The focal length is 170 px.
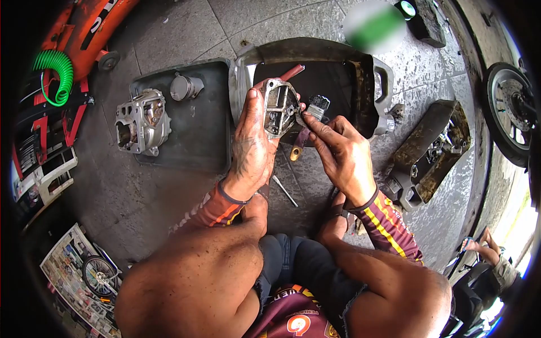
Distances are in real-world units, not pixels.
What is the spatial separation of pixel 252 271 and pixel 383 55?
524 millimetres

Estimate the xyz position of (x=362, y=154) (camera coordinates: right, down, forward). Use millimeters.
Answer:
(113, -18, 216)

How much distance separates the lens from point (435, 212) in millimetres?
461

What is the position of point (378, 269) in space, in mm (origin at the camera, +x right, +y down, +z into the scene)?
(132, 135, 172)

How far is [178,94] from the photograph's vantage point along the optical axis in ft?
1.119

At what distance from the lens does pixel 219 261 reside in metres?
0.150

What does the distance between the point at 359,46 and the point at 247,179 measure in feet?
1.342

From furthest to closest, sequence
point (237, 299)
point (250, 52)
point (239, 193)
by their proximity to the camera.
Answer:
point (250, 52), point (239, 193), point (237, 299)

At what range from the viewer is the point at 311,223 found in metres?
0.505

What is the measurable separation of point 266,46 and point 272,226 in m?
0.474

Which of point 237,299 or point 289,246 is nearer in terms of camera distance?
point 237,299

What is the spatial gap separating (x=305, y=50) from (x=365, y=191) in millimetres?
291

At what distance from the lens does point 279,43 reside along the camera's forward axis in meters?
0.262

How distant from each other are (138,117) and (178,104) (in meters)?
0.137

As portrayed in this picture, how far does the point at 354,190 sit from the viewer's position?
23.0cm

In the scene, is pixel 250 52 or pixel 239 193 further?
pixel 250 52

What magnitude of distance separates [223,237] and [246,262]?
0.048 meters

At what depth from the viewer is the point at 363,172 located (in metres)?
0.223

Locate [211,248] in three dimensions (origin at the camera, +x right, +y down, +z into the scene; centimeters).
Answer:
(-7.2, 8.6, 15.9)

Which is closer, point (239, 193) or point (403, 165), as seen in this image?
point (239, 193)

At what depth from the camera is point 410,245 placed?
9.01 inches

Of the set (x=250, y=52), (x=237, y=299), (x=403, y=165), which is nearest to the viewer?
(x=237, y=299)

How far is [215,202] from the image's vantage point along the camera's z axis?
0.234 metres
